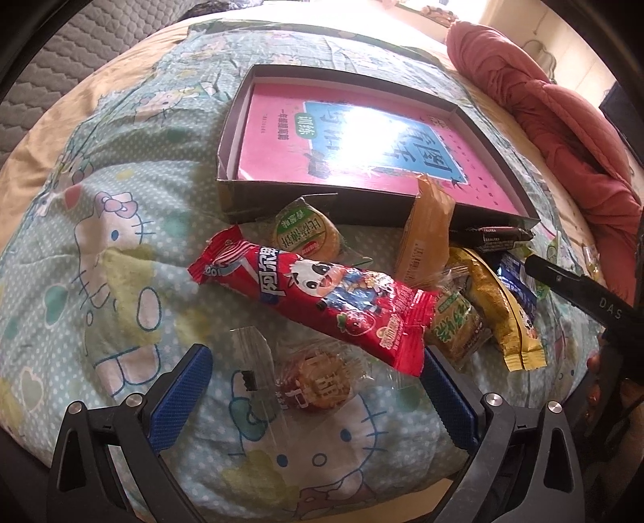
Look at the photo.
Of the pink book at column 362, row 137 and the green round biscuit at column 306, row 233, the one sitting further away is the pink book.
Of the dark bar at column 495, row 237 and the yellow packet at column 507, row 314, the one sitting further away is the dark bar.
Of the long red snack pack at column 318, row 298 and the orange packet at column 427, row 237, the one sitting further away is the orange packet.
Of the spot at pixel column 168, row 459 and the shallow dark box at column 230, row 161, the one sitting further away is the shallow dark box at column 230, row 161.
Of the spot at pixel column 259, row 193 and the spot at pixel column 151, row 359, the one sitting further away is the spot at pixel column 259, row 193.
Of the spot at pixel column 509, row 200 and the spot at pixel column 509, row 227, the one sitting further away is the spot at pixel column 509, row 200.
